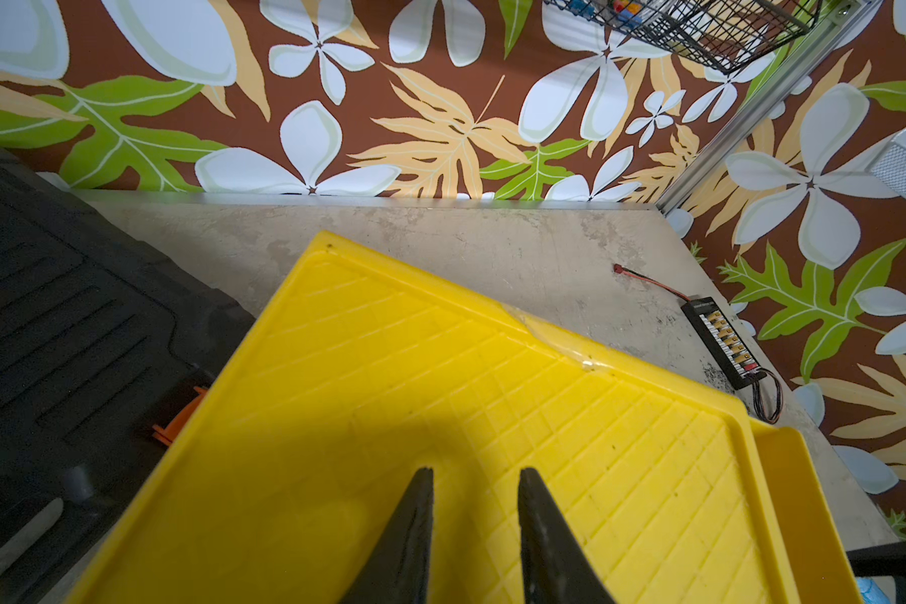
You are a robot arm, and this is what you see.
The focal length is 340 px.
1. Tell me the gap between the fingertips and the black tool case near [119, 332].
0.257 meters
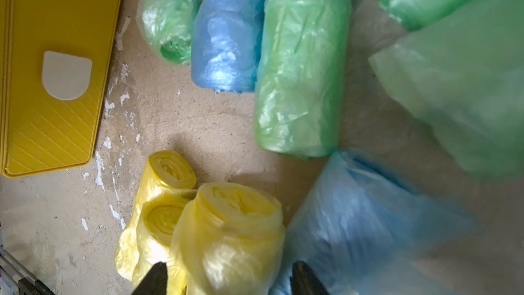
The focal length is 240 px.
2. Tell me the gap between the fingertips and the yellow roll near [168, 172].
0.087 meters
